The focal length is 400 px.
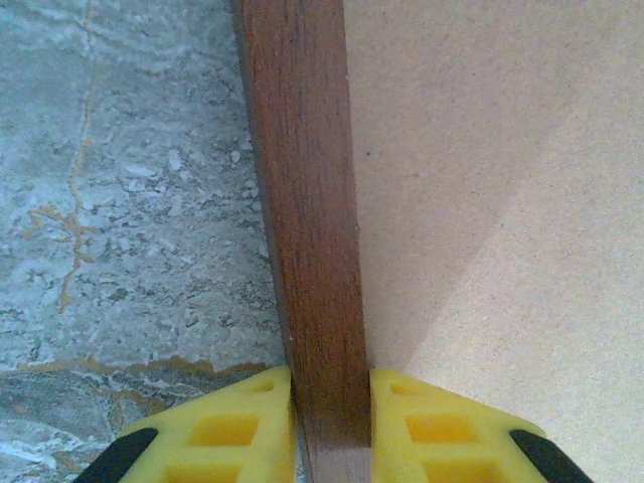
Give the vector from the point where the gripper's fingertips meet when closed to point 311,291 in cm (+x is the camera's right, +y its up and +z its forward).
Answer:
(-0.4, 2.5, -1.6)

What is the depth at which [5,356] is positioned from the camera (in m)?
0.075

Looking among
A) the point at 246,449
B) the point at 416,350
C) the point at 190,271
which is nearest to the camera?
the point at 246,449

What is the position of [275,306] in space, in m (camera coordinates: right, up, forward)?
(-0.012, -0.014, 0.088)

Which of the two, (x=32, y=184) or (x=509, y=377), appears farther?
(x=509, y=377)

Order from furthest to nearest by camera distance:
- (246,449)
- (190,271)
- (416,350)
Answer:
(416,350), (190,271), (246,449)

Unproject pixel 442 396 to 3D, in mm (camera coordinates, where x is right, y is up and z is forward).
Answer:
(22, -29, 74)

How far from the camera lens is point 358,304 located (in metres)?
0.080

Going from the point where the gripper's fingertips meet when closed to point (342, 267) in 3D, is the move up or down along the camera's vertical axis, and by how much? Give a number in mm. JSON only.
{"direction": "up", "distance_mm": 30}

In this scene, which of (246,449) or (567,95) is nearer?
(246,449)

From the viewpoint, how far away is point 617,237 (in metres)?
0.105

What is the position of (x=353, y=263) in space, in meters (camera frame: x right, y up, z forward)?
(0.005, -0.004, 0.077)

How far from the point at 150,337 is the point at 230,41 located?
60 millimetres

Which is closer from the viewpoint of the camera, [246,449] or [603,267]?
[246,449]

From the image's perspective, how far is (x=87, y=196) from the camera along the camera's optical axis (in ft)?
0.231

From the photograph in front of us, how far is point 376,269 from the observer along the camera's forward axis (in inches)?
3.62

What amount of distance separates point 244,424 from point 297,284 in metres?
0.027

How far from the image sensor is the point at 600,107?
9.3 cm

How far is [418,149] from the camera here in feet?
0.281

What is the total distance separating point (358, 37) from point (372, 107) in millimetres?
13

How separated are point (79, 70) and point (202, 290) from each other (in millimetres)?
45

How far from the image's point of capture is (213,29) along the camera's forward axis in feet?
0.221

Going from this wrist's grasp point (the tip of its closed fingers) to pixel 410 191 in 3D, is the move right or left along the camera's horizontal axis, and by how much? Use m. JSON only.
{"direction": "right", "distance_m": 0.017}

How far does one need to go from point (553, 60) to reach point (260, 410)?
95 millimetres

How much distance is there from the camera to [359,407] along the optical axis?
0.089m

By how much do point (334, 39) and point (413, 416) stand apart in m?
0.066

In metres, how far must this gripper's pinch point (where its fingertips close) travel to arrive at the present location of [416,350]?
0.024
